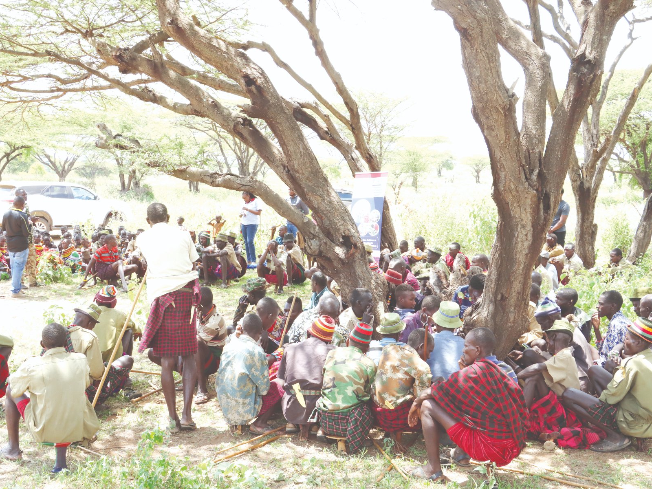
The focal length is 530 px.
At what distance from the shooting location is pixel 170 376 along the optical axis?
13.5ft

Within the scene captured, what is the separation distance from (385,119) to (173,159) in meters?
22.6

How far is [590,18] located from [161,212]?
3.75 m

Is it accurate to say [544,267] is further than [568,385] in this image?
Yes

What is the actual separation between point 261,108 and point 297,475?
3.48 meters

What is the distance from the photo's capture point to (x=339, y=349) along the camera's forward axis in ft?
12.8

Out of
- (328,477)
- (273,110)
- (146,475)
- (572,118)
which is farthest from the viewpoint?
(273,110)

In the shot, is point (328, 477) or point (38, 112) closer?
point (328, 477)

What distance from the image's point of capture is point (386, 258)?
7807 millimetres

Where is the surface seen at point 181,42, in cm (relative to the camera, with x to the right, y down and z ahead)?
(-144, -201, 528)

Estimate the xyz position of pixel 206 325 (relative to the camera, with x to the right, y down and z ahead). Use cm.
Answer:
(-110, 75, 491)

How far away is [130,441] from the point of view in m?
3.98

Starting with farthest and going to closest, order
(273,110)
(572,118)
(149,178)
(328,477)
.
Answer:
(149,178)
(273,110)
(572,118)
(328,477)

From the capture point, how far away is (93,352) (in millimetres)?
4242

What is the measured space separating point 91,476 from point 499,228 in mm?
3514

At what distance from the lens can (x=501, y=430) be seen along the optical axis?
3.21 m

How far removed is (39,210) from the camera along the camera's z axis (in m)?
16.0

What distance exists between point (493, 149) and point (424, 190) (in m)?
27.0

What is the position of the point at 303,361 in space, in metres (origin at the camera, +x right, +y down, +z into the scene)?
(-0.17, 0.88, 4.02)

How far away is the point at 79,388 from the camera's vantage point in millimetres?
3567

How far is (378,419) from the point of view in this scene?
381 cm

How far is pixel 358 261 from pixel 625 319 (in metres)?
2.51
